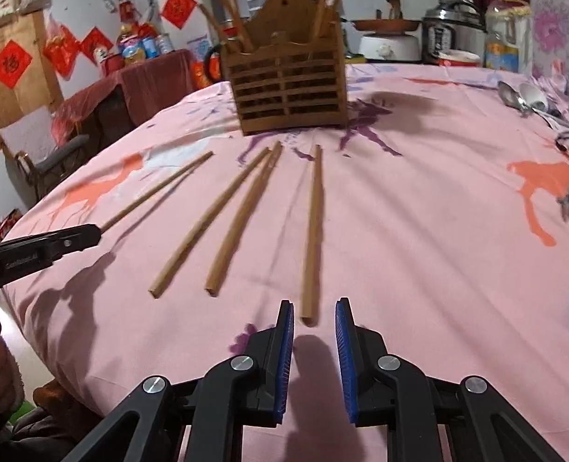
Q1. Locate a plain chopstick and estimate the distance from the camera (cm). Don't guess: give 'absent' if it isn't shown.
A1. (313,226), 19.1 centimetres

